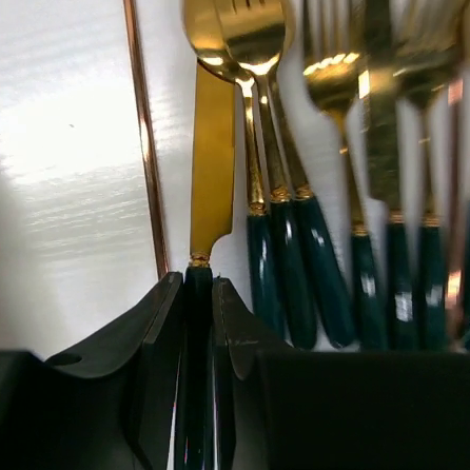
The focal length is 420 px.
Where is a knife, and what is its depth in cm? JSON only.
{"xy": [376, 80], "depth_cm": 17.8}
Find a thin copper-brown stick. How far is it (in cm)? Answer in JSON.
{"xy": [150, 159], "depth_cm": 18.6}
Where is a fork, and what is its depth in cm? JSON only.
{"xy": [332, 73], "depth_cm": 17.6}
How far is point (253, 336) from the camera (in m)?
0.088
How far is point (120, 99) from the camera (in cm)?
17.9
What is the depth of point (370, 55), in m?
0.175
